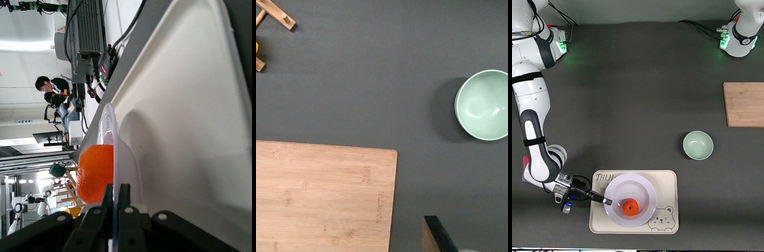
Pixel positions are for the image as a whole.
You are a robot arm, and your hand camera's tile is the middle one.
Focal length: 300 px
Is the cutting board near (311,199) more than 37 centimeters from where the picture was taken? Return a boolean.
True
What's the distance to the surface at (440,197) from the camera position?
65.1 centimeters
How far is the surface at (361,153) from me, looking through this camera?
60.8 centimeters
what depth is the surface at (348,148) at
60.4 centimeters
